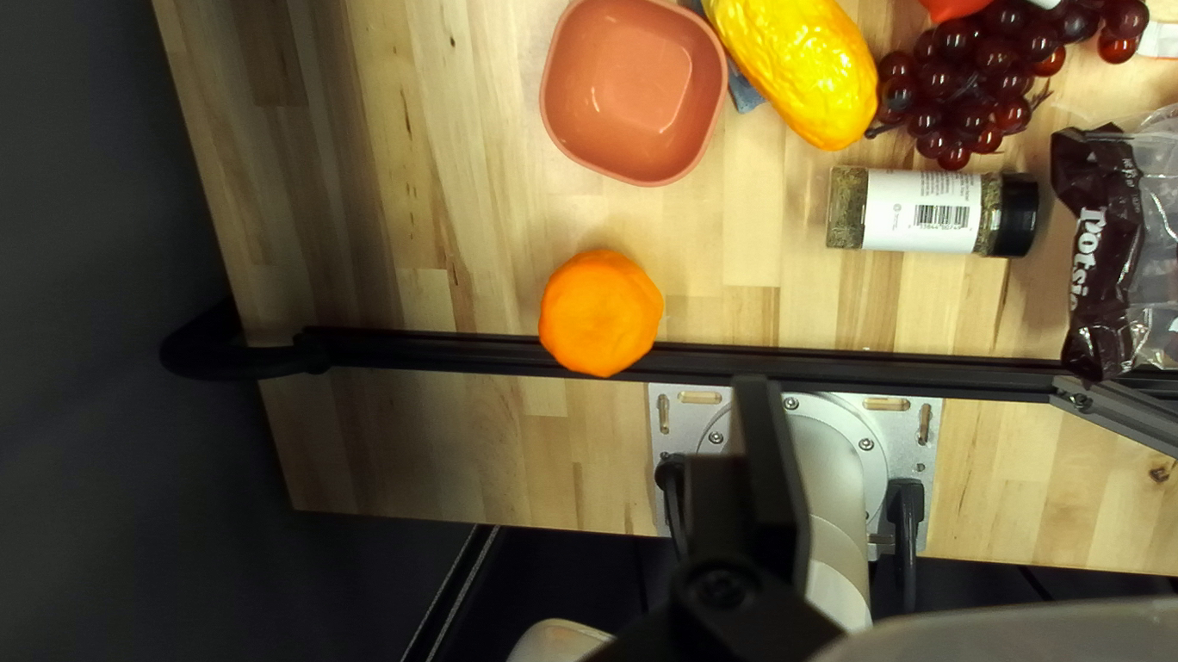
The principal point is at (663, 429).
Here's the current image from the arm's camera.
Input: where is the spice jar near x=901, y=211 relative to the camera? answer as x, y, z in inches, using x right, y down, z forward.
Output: (4.9, -4.2, 18.6)
